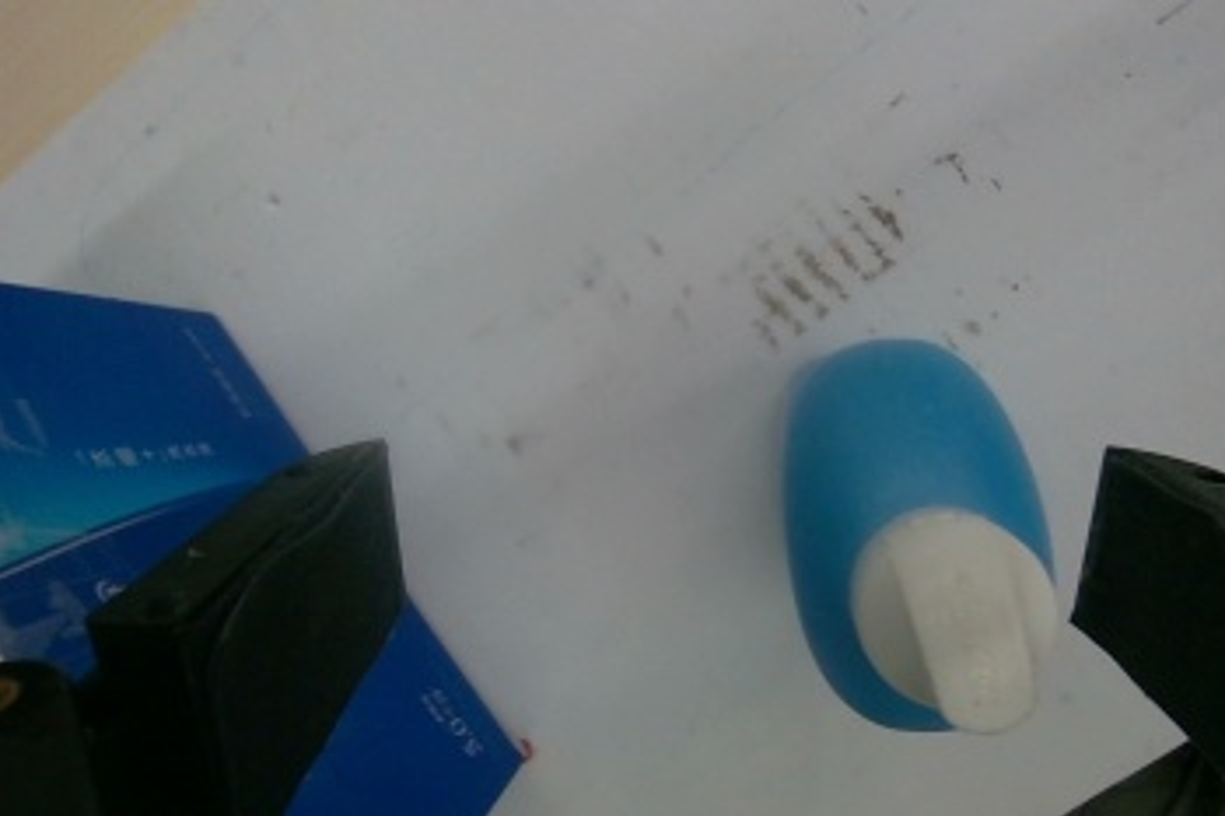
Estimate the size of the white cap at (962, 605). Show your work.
Real span ~ 3.2 cm
Opposite edges: (907, 696), (1006, 535)
Span in the image = sqrt((1006 - 907)**2 + (696 - 535)**2) = 189 px
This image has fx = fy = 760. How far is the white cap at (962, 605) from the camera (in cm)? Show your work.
Distance = focal length * real span / span in the image = 760 * 3.2 / 189 = 12.9 cm
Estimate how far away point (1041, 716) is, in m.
0.31
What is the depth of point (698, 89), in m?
0.31
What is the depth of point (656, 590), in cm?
32.4
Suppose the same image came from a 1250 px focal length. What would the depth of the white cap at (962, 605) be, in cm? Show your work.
Distance = focal length * real span / span in the image = 1250 * 3.2 / 189 = 21.2 cm
